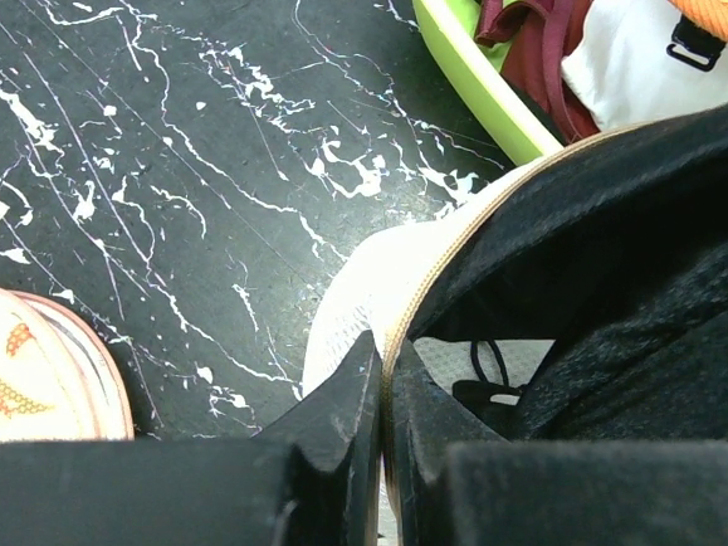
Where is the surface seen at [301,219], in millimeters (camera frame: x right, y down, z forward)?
(-33, -29, 297)

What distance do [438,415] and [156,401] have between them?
229 mm

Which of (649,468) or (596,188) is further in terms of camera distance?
(596,188)

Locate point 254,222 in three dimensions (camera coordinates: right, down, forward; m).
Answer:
(-0.058, -0.027, 0.296)

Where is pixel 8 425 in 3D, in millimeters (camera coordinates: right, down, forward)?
(-160, 69, 250)

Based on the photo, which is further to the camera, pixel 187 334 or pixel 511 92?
pixel 187 334

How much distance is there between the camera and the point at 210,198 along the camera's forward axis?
0.975 feet

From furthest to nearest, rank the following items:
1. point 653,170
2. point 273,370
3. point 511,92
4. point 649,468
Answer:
point 273,370 > point 511,92 > point 653,170 > point 649,468

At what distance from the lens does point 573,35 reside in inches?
9.87

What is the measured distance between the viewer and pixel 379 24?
0.317m

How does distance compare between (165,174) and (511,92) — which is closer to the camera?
(511,92)

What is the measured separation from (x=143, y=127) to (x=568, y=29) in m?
0.225

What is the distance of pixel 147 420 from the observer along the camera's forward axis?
27.8 centimetres

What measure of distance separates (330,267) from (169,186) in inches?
3.81

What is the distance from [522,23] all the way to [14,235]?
0.287 meters

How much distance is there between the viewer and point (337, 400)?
0.095 metres

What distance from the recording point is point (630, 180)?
0.107m

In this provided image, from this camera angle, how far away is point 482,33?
0.962 ft

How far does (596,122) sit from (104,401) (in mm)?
263

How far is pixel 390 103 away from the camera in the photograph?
1.014 ft

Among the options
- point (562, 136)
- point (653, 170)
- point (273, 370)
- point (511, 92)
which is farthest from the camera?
point (273, 370)

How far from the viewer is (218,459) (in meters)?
0.036

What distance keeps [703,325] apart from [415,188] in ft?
0.650
